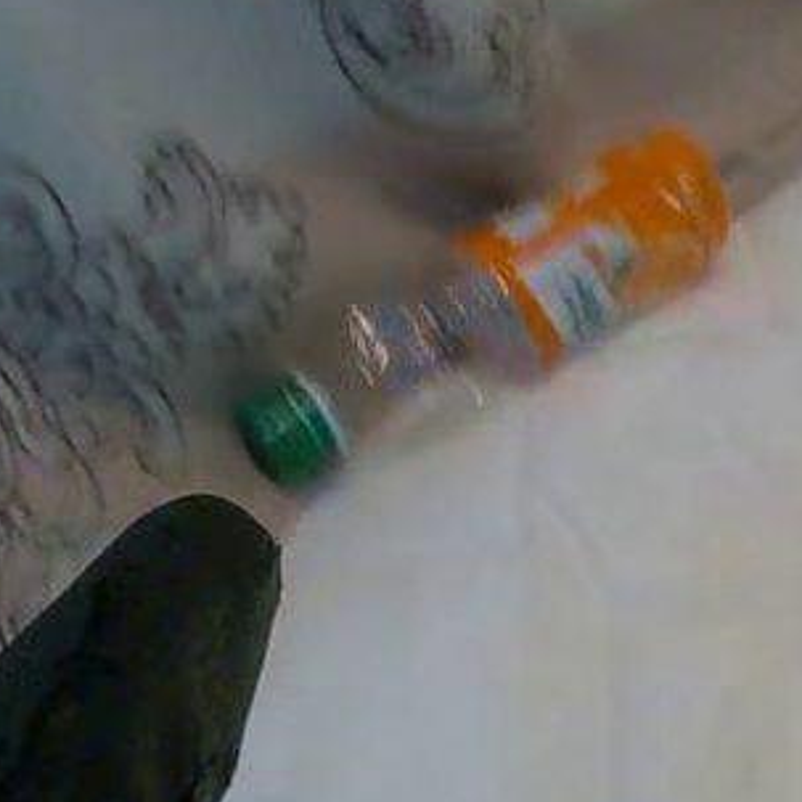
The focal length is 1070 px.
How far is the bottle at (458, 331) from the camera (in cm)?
36.7
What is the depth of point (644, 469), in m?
0.327
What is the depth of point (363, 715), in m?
0.282
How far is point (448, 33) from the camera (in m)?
0.319
